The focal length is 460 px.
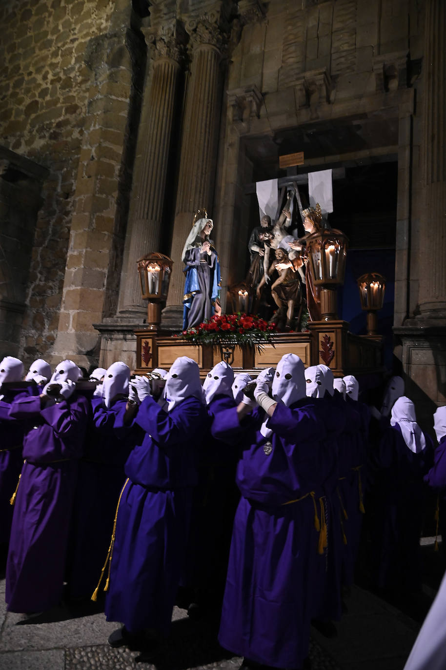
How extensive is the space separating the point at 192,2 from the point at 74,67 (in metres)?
3.39

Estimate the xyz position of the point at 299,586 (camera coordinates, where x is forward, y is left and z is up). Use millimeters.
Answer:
(2568, -422, -1392)

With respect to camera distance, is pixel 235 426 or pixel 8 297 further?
pixel 8 297

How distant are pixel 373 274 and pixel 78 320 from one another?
579 cm

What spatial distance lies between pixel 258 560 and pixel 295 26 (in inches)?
402

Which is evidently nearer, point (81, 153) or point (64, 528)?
point (64, 528)

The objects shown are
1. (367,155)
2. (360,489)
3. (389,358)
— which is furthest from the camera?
(389,358)

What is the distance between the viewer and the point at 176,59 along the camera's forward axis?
1014 centimetres

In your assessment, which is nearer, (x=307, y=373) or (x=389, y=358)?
(x=307, y=373)

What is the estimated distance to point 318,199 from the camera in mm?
8742

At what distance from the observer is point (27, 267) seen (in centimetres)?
1105

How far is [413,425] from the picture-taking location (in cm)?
420

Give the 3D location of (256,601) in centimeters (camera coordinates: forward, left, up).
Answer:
(260, -19, -149)

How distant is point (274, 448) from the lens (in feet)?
8.68

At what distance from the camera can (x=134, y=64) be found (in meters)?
10.5

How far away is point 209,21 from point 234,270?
5.25 m

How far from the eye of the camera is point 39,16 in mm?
12344

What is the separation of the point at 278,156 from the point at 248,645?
31.2 feet

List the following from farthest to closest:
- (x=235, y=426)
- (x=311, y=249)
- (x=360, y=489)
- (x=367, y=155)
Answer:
(x=367, y=155)
(x=311, y=249)
(x=360, y=489)
(x=235, y=426)

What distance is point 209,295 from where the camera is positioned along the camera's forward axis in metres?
7.49

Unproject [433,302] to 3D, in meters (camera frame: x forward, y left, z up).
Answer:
(6.86, -3.10, 0.49)

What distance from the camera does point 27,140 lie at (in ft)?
38.8

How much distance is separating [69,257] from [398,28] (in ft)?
25.0
